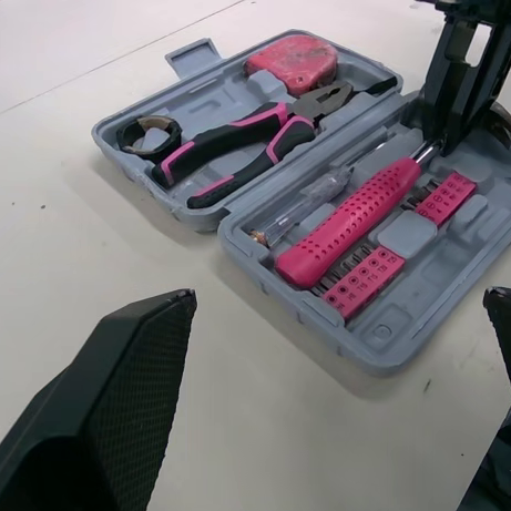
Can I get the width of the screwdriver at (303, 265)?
0.022 metres
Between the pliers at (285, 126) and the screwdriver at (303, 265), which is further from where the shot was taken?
The pliers
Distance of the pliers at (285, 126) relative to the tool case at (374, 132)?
0.059 metres
